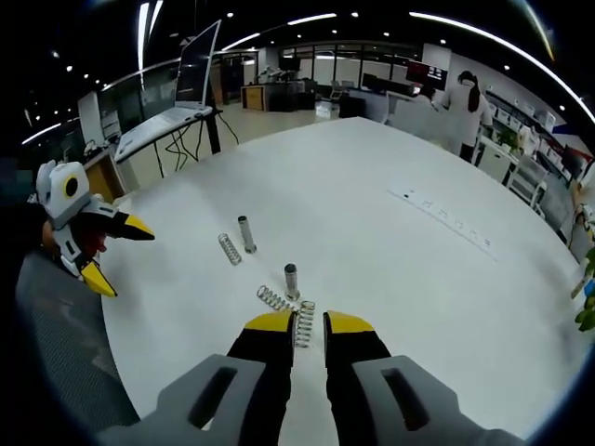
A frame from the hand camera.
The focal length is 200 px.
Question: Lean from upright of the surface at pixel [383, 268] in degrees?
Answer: 90 deg

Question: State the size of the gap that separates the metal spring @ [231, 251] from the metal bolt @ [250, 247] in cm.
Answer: 1.0cm

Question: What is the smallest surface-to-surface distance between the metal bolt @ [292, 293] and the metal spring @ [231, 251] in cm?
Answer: 7.3cm

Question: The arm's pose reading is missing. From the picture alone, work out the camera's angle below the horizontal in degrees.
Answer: 43 deg

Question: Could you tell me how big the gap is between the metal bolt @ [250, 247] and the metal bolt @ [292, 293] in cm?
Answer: 7.1cm

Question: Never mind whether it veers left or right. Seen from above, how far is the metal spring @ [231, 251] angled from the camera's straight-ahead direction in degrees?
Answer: 37 deg

